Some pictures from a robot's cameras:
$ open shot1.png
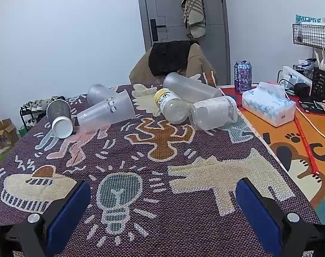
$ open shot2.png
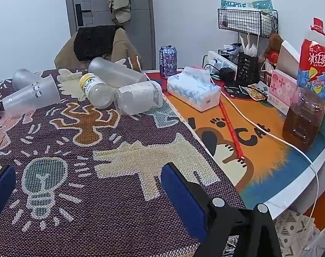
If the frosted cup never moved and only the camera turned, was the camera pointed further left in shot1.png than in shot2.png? yes
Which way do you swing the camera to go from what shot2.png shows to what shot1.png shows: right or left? left
